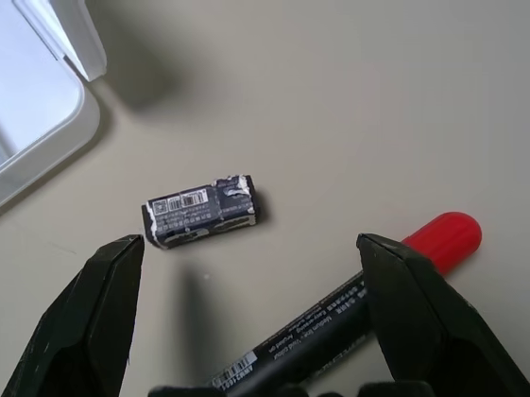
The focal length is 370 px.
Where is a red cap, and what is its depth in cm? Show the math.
Location: (447, 240)
Opposite edges: (431, 221), (461, 261)
Apparent size = √((461 − 431)² + (261 − 221)²) = 50 px
True size ≈ 1.7 cm
Distance from the camera = focal length × true size ÷ apparent size = 370 × 1.7 ÷ 50 = 12.6 cm
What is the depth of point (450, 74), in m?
0.146
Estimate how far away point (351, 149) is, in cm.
14.3
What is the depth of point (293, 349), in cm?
11.8
